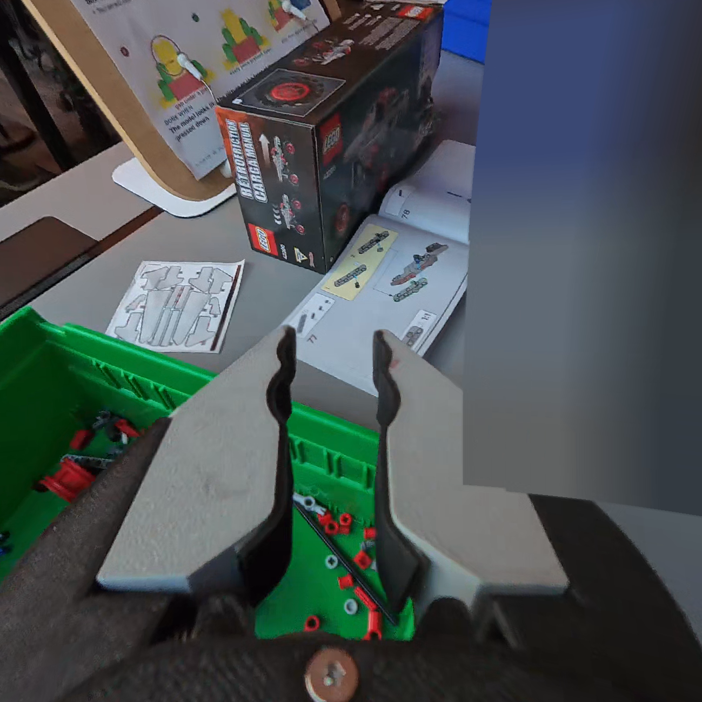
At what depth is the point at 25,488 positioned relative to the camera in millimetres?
288

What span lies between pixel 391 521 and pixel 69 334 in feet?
0.86

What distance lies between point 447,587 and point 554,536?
0.02 metres

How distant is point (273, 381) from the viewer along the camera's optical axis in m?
0.10

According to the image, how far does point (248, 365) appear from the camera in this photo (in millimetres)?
111

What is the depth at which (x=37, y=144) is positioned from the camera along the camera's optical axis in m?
2.11

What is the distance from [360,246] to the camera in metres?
0.44

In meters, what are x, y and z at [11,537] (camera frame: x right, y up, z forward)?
(-0.226, -0.125, 0.275)

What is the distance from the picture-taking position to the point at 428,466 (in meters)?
0.08

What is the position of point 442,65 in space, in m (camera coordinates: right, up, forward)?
(0.144, 0.450, 0.726)

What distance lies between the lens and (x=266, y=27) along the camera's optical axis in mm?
461

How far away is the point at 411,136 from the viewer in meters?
0.50

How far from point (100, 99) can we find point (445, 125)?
1.400 ft

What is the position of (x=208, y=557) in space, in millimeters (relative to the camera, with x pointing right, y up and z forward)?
(-22, -32, 64)

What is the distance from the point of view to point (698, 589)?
0.25 m
